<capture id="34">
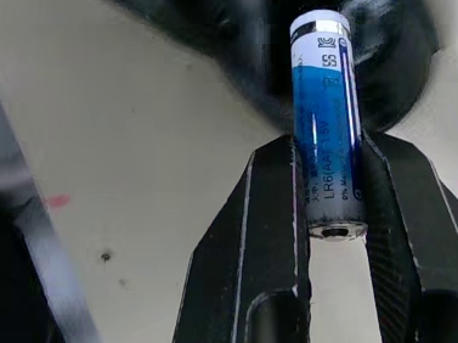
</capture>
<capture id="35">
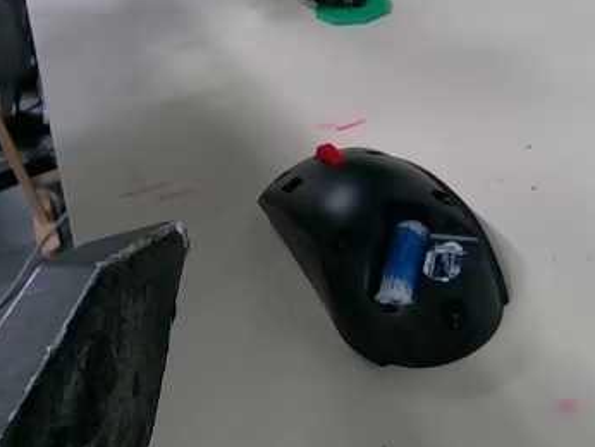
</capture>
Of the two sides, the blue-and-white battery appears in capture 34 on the right.
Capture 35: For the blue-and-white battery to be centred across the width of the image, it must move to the left.
